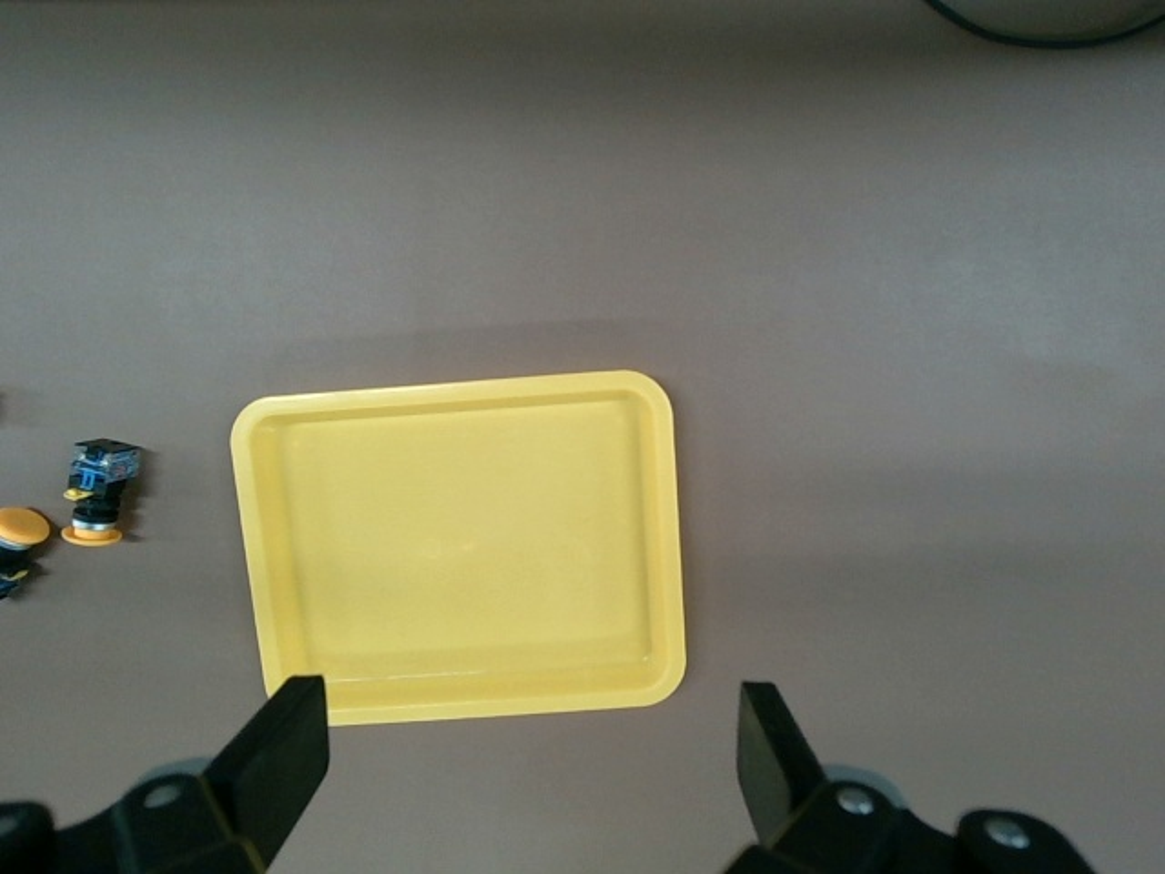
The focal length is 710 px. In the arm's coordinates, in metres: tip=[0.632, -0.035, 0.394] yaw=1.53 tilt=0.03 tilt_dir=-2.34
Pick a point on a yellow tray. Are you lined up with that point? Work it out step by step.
Yellow tray: at (457, 548)
Where the gripper would land: (578, 466)
Gap right in the image ~ -0.097 m
Gap up in the image ~ -0.066 m
Image right, in the arm's axes = (cos(yaw), sin(yaw)) = (cos(1.53), sin(1.53)) = (0.041, 0.999)
Image up, in the arm's axes = (-sin(yaw), cos(yaw)) = (-0.999, 0.041)
Move = gap right * image right + gap up * image up = -0.097 * (0.041, 0.999) + (-0.066) * (-0.999, 0.041) = (0.062, -0.100) m
Target = tip + move = (0.632, -0.035) + (0.062, -0.100) = (0.694, -0.135) m
Distance to move = sqrt(0.062**2 + (-0.100)**2) = 0.118 m
Lined up (within 0.02 m)? 0.118 >= 0.02, so no
